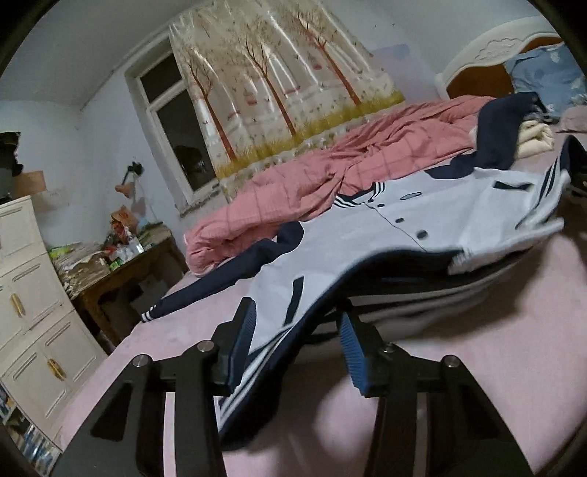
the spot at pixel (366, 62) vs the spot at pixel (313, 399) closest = The spot at pixel (313, 399).
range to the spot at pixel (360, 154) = 94.9 cm.
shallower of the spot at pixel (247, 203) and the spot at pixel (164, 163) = The spot at pixel (247, 203).
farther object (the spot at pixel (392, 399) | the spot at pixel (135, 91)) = The spot at pixel (135, 91).
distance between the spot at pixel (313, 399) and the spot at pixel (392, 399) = 12.2 cm.
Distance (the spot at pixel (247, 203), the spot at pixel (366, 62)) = 132.3 cm.
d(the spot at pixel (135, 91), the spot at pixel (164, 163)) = 86.8 cm.
